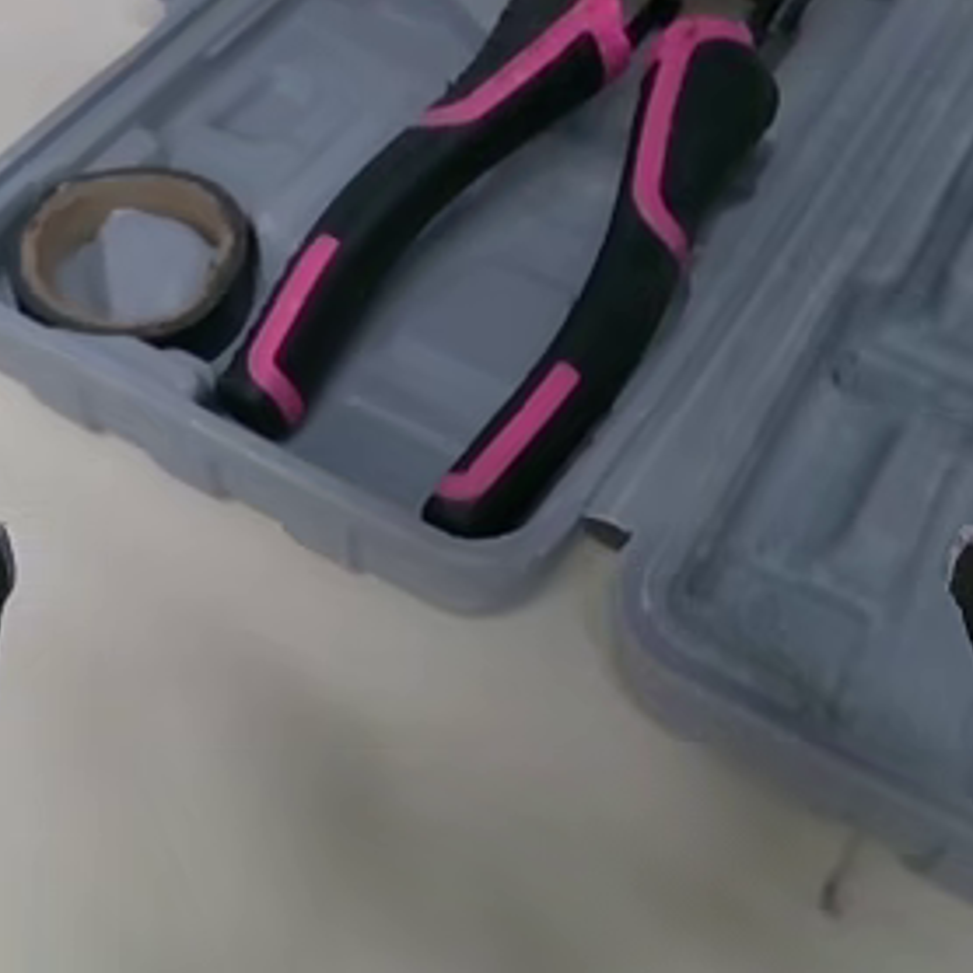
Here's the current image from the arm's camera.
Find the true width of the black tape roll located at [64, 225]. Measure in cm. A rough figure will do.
It measures about 4 cm.
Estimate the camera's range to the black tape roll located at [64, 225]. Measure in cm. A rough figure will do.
About 24 cm from the camera.
